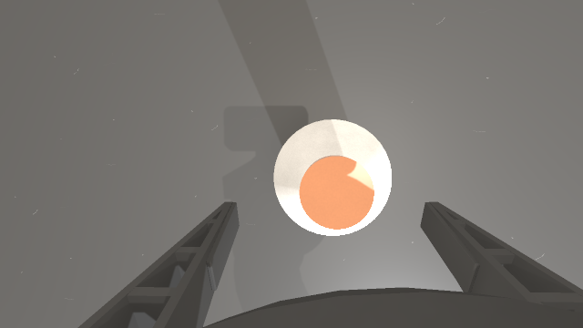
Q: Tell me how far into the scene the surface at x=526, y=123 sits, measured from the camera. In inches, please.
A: 9.7
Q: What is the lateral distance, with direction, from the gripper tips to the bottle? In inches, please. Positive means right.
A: 0.1
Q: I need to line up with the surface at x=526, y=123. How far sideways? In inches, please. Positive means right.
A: 8.0
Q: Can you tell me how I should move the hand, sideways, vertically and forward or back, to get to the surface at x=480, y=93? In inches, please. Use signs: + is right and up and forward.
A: [6.3, 0.7, 7.1]
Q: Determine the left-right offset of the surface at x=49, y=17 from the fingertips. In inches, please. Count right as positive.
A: -11.7
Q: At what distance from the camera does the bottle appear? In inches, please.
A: 4.2
